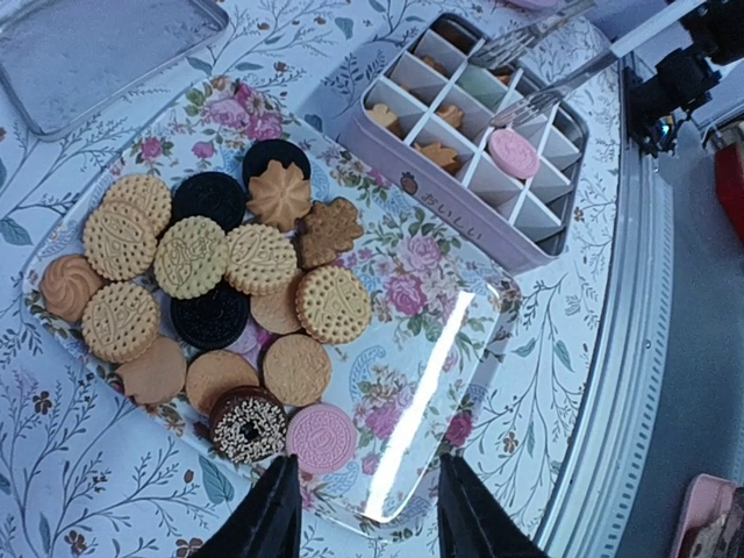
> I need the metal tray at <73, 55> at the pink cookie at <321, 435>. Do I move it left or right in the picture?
right
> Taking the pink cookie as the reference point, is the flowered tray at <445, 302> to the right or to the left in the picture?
right
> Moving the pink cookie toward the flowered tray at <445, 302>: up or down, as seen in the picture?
up
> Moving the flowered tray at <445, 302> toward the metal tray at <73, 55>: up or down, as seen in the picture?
up
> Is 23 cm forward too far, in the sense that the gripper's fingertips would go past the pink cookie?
Yes
